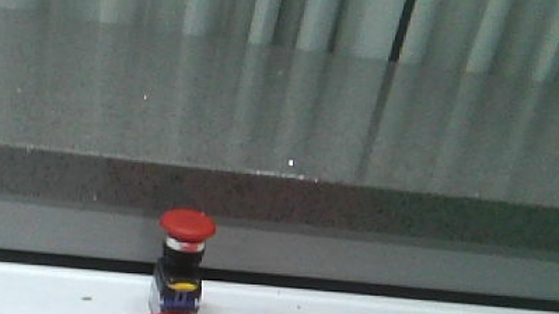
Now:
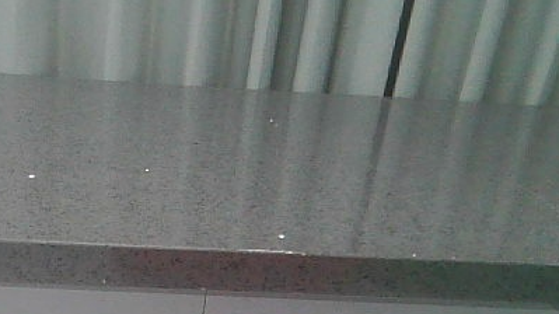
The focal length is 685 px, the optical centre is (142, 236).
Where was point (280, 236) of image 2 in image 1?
[289, 162]
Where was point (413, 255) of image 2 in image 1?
[433, 192]
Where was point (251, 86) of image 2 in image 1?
[253, 41]
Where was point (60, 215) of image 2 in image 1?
[50, 126]
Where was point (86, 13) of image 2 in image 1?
out of view
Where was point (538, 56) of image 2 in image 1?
[549, 29]
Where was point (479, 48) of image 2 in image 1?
[490, 15]
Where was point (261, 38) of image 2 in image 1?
out of view
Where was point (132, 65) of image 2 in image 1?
[129, 7]
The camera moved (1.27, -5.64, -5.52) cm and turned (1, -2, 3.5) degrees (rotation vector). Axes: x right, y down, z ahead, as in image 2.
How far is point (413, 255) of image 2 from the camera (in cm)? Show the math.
Same point in image 1: (433, 192)
Lens distortion: small
Without the rotation = (433, 192) rotated by (-1, 2, -3.5) degrees = (458, 185)
Disparity in y = 185 - 255 = -70 px
Pixels from centre = 185 - 236 = -51 px
Depth = (focal length * move down - pixels from centre * move ahead) / disparity = (685 * (-5.64) - (-51) * (-5.52)) / (-70) = (-3863.4 - 281.52) / (-70) = -4144.92 / (-70) = 59.2 cm
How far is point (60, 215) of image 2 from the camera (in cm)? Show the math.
Same point in image 1: (50, 126)
Lens distortion: small
Without the rotation = (50, 126) rotated by (-1, 2, -3.5) degrees = (68, 144)
Disparity in y = 144 - 215 = -71 px
Pixels from centre = 144 - 236 = -92 px
Depth = (focal length * move down - pixels from centre * move ahead) / disparity = (685 * (-5.64) - (-92) * (-5.52)) / (-71) = (-3863.4 - 507.84) / (-71) = -4371.24 / (-71) = 61.6 cm
